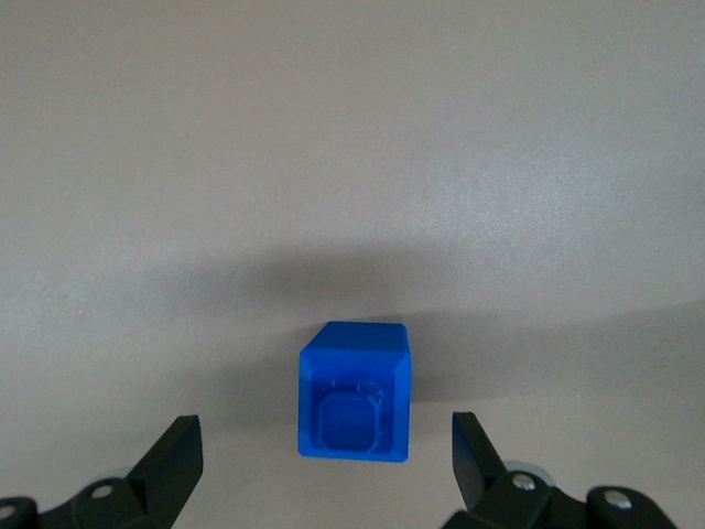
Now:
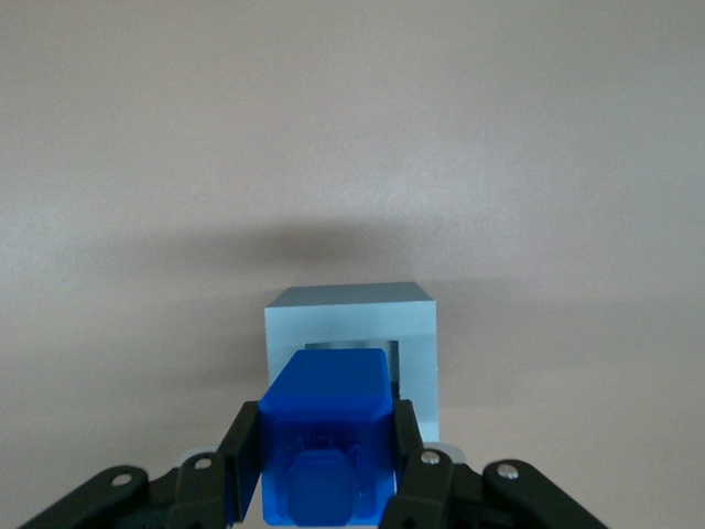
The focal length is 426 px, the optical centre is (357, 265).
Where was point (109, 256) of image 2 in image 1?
[508, 268]
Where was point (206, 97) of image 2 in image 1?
[636, 52]
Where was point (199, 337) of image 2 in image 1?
[633, 368]
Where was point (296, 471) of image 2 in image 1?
moved
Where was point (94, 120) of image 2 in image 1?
[486, 97]
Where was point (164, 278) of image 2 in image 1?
[583, 292]
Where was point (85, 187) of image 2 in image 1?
[475, 183]
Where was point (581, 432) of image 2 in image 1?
out of view
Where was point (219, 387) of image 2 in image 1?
[663, 435]
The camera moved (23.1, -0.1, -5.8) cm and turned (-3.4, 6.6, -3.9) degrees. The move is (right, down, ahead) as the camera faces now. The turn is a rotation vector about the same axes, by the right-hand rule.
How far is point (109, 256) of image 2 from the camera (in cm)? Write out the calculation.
Match in image 1: (508, 268)
Lens distortion: small
Corrected for the turn = (508, 268) rotated by (3.4, -6.6, 3.9) degrees = (455, 251)
Disparity in x = 455 − 109 = 346 px
Pixels from centre = 455 − 357 = 98 px
Depth = (focal length × move right − pixels from centre × move ahead) / disparity = (426 × 23.1 − 98 × (-5.8)) / 346 = (9840.6 − (-568.4)) / 346 = 10409 / 346 = 30.1 cm
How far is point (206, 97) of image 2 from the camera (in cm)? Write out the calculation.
Match in image 1: (636, 52)
Lens distortion: small
Corrected for the turn = (636, 52) rotated by (3.4, -6.6, 3.9) degrees = (591, 53)
Disparity in x = 591 − 206 = 385 px
Pixels from centre = 591 − 357 = 234 px
Depth = (focal length × move right − pixels from centre × move ahead) / disparity = (426 × 23.1 − 234 × (-5.8)) / 385 = (9840.6 − (-1357.2)) / 385 = 11197.8 / 385 = 29.1 cm
